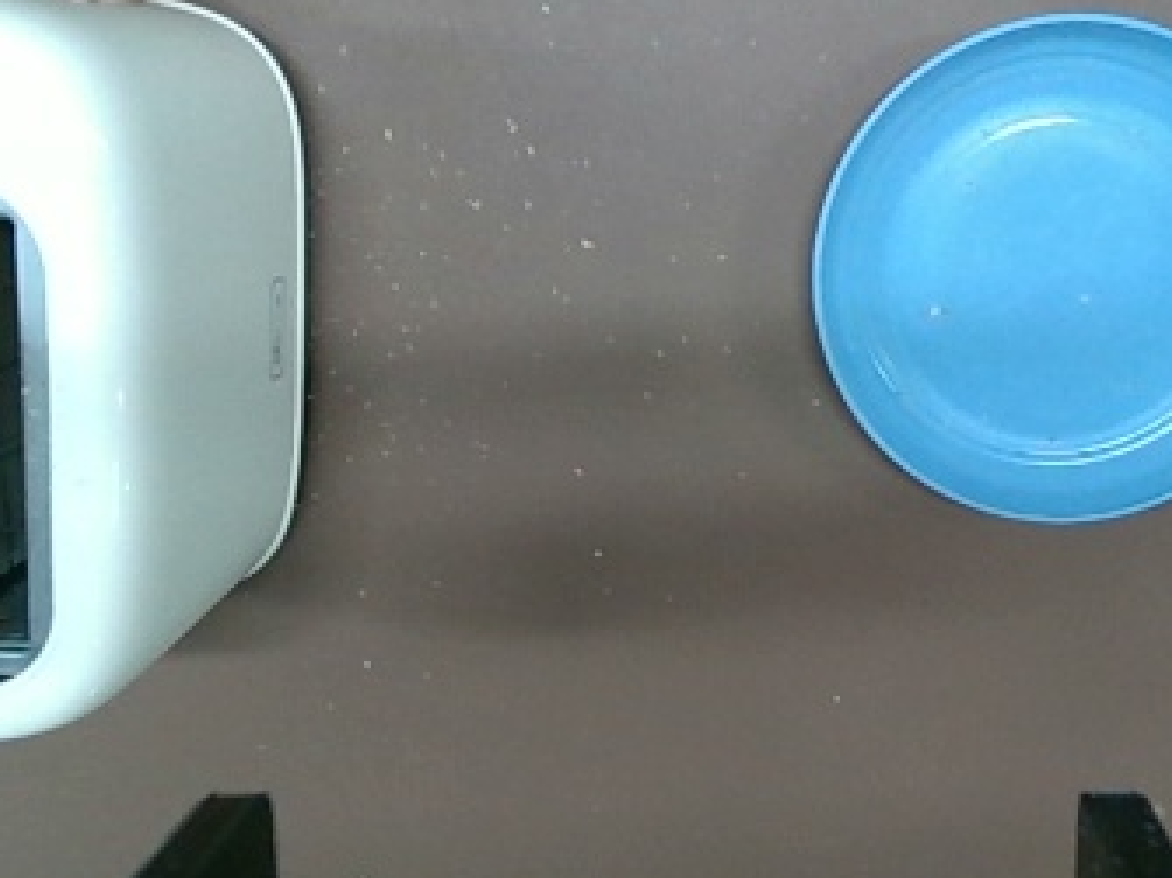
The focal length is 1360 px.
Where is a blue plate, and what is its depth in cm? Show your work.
Location: (1072, 225)
Edges: (1068, 15), (1068, 519)
Size in the image = 519 - 15 = 504 px
Physical size ~ 19.7 cm
Depth = focal length * physical size / size in the image = 1360 * 19.7 / 504 = 53.2 cm
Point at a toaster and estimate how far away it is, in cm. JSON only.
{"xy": [61, 162], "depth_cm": 37.1}
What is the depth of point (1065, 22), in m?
0.506
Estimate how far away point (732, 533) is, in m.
0.562
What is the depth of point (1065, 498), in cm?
54.3
